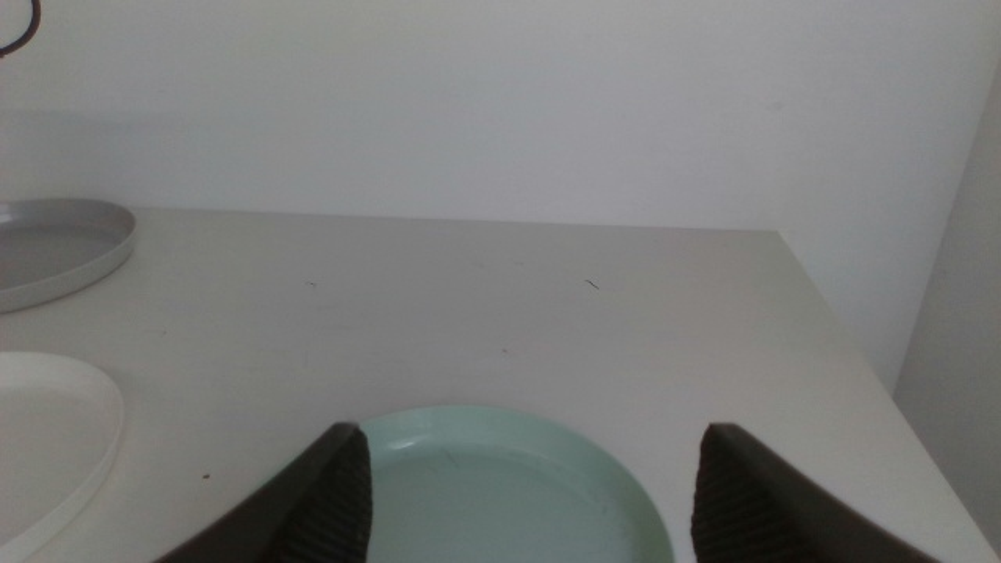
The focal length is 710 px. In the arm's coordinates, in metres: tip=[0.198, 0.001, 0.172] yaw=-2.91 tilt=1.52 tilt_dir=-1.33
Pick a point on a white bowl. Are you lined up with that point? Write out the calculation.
White bowl: at (46, 430)
Spot straight below the gripper: below the picture
Offset right in the picture ≈ -0.255 m
Offset up in the picture ≈ 0.218 m
Picture right, in the arm's axes = (cos(yaw), sin(yaw)) = (cos(-2.91), sin(-2.91)) = (-0.973, -0.230)
Picture up, in the arm's axes = (-sin(yaw), cos(yaw)) = (0.230, -0.973)
Move = offset right × picture right + offset up × picture up = -0.255 × (-0.973, -0.230) + 0.218 × (0.230, -0.973) = (0.298, -0.153) m
New position = tip + move = (0.198, 0.001) + (0.298, -0.153) = (0.496, -0.152) m
Length of the move = √(0.298² + (-0.153)²) = 0.335 m
Lined up (within 0.02 m)? 0.335 ≥ 0.02, so no
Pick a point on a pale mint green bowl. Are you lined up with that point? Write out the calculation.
Pale mint green bowl: at (501, 485)
Spot straight below the gripper: below the picture
Offset right in the picture ≈ -0.011 m
Offset up in the picture ≈ 0.180 m
Picture right, in the arm's axes = (cos(yaw), sin(yaw)) = (cos(-2.91), sin(-2.91)) = (-0.973, -0.230)
Picture up, in the arm's axes = (-sin(yaw), cos(yaw)) = (0.230, -0.973)
Move = offset right × picture right + offset up × picture up = -0.011 × (-0.973, -0.230) + 0.180 × (0.230, -0.973) = (0.052, -0.173) m
New position = tip + move = (0.198, 0.001) + (0.052, -0.173) = (0.250, -0.172) m
Length of the move = √(0.052² + (-0.173)²) = 0.181 m
Lined up (within 0.02 m)? 0.181 ≥ 0.02, so no
